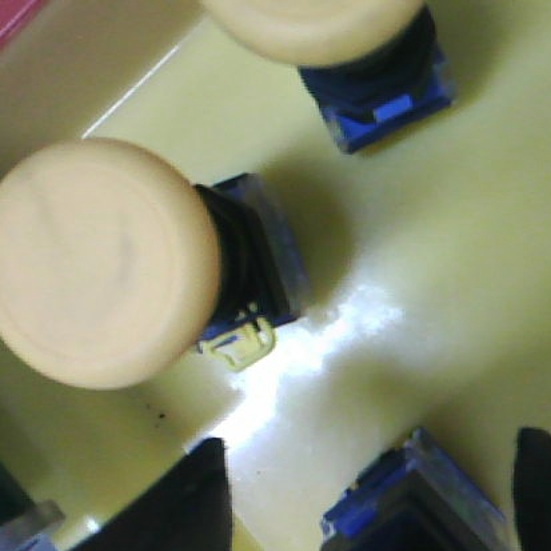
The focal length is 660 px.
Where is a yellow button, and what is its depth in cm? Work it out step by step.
Position in the image: (99, 243)
Edge pixels: (98, 139), (98, 387)
Span in the image = 387 - 139 = 248 px
Actual span ≈ 3.9 cm
Depth = focal length * actual span / span in the image = 660 * 3.9 / 248 = 10.4 cm
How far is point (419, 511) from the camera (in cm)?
13.3
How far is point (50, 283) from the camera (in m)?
0.102
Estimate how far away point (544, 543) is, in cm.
10.8
